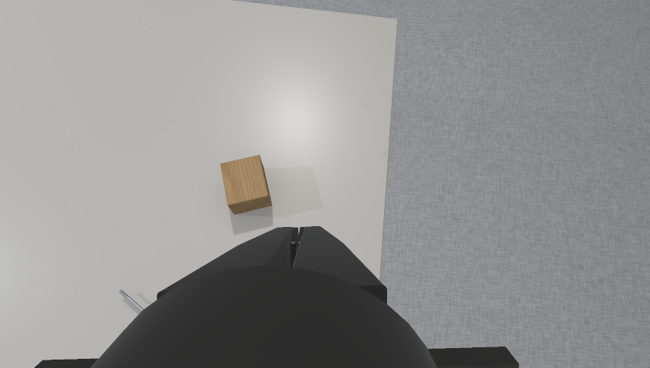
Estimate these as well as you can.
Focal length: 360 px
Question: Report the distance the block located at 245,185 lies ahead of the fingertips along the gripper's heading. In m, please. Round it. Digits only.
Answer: 0.22

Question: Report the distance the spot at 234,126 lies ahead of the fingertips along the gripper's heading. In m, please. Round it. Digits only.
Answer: 0.30

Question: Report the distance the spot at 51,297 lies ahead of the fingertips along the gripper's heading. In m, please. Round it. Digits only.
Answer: 0.19

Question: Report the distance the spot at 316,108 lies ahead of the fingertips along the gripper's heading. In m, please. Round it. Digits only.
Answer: 0.31

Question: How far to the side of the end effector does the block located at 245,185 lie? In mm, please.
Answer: left 68

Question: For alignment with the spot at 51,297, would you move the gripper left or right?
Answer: left

